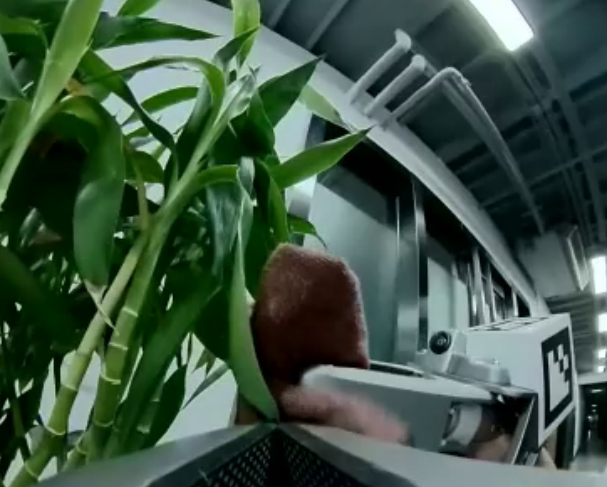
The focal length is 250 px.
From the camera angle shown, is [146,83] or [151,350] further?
[146,83]

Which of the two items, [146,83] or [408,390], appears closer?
[408,390]

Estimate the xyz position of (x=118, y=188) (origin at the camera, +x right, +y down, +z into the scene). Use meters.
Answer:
(-0.105, -0.036, 0.127)

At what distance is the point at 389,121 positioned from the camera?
64.67 inches

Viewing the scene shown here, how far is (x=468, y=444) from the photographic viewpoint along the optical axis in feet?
0.317

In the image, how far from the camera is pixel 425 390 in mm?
96

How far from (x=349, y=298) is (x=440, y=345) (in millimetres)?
107

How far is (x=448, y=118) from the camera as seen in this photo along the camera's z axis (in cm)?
180.3

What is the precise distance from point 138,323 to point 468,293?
1.961m

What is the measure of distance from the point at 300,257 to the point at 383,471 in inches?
3.20

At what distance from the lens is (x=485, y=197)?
2.263 meters

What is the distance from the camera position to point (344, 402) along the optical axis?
9.4 cm

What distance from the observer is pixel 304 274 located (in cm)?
10.3

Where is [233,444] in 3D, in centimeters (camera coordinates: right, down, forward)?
(-2.3, 6.8, 6.7)

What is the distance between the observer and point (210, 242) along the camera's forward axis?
0.615ft

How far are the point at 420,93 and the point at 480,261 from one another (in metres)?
1.244

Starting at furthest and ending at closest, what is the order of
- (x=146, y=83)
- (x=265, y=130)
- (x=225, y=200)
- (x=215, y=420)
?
(x=146, y=83) → (x=215, y=420) → (x=265, y=130) → (x=225, y=200)

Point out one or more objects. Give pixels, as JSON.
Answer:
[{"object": "leaf", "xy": [240, 314]}]
